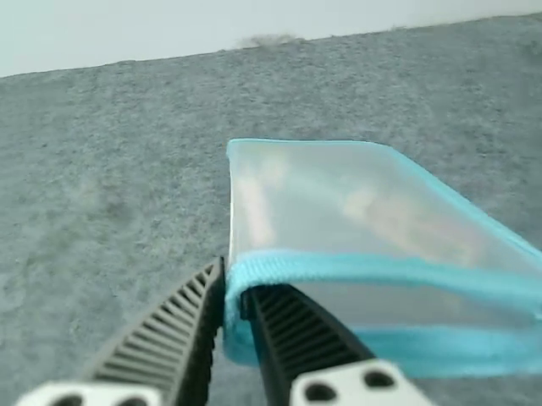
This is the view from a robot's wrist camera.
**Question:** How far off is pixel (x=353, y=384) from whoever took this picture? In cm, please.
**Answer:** Approx. 7.2 centimeters.

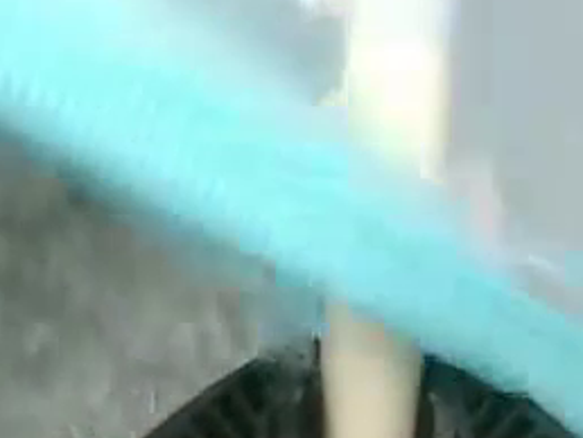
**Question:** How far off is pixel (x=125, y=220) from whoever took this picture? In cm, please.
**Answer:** Approx. 22.3 centimeters.

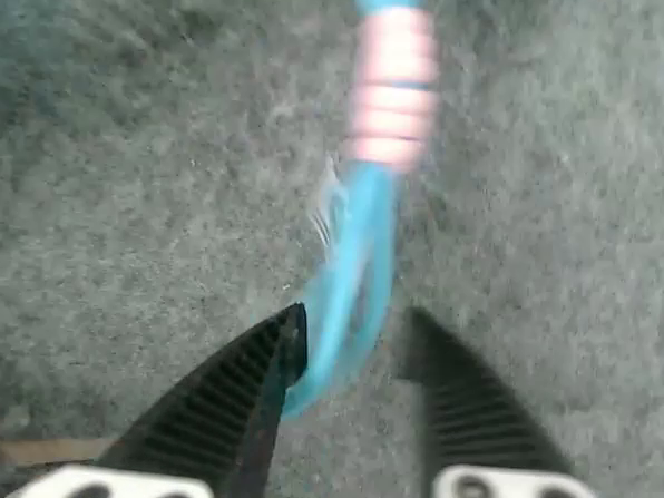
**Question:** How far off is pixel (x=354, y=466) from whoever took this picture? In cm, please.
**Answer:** Approx. 22.2 centimeters.

